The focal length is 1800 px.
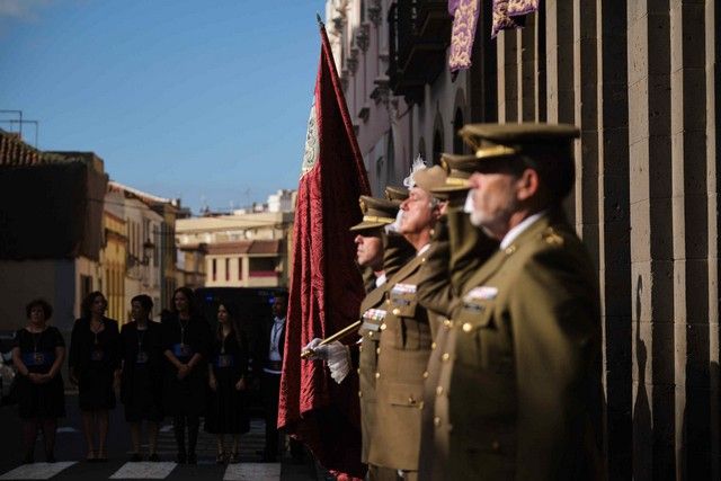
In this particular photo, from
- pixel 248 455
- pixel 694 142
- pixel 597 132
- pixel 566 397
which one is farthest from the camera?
pixel 248 455

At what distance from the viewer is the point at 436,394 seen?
6.20 m

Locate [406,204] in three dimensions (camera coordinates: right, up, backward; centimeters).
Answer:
(22, 17, -861)

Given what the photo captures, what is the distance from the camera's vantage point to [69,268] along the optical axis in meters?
65.3

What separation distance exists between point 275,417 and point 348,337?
6.43 metres

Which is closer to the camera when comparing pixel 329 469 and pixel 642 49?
pixel 642 49

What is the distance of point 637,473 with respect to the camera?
35.4 ft

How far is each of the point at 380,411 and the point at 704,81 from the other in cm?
289

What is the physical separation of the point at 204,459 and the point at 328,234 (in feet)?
21.8

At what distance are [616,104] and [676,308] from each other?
240cm

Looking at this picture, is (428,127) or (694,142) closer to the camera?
(694,142)

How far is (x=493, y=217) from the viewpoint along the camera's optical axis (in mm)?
5879

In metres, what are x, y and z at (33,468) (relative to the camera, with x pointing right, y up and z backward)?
(-3.16, -2.20, -17.41)

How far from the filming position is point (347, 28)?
4941 centimetres

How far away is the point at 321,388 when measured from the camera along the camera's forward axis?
12727 millimetres

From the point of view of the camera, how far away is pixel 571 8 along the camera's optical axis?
1330 cm

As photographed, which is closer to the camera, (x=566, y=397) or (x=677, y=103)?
(x=566, y=397)

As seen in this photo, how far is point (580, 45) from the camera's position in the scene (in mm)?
12531

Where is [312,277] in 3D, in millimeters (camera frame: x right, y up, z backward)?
(-347, -270, -13070)

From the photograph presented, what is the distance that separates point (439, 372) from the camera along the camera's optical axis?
20.4 ft

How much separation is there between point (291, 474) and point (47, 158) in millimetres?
50658

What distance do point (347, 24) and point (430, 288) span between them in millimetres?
42957

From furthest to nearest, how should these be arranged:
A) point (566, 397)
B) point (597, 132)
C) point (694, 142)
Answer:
1. point (597, 132)
2. point (694, 142)
3. point (566, 397)
